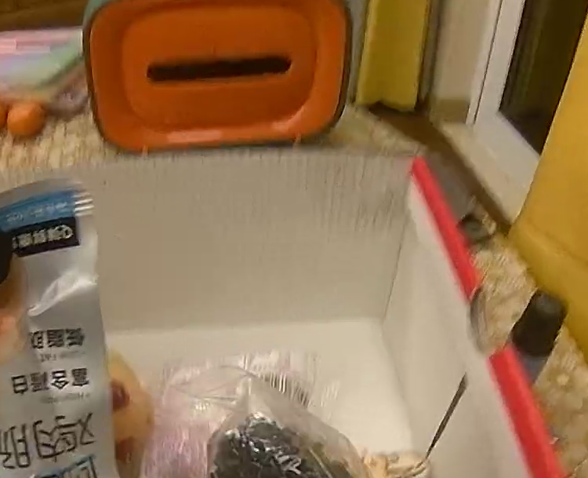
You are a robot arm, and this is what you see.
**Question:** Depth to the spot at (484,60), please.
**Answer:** 144.9cm

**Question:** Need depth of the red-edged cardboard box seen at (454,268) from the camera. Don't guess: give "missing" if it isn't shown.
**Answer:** 21.5cm

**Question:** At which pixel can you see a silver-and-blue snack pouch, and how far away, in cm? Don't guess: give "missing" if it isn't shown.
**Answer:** (30,378), 15.5cm

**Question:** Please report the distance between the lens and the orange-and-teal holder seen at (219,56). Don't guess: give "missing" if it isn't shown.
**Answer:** 39.8cm

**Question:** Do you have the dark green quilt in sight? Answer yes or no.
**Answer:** no

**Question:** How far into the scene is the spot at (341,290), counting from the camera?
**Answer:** 30.9cm

